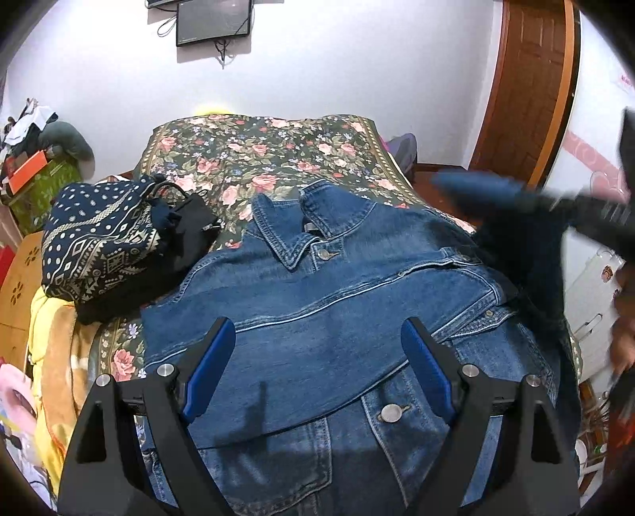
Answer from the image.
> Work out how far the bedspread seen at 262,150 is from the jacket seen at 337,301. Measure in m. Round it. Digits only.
0.51
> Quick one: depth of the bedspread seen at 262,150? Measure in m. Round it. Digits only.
0.60
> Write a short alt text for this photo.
A gripper with blue pads held over a denim jacket laid out on a floral cloth in a cluttered room.
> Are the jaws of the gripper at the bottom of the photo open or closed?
The jaws are open, with a wide gap between them.
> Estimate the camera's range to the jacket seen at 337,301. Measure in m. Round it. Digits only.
0.24
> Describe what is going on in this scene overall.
A blue denim garment is spread out on top of a floral-patterned cloth, with black gripper jaws with blue pads reaching in from the bottom of the view. Piles of other clothes and fabric sit to the left, including a dark blue patterned piece and something yellow. Behind are a white wall and a brown wooden door.
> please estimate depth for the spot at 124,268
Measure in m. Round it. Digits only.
0.24
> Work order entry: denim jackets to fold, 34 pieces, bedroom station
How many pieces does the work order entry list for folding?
The entry lists 34 pieces.
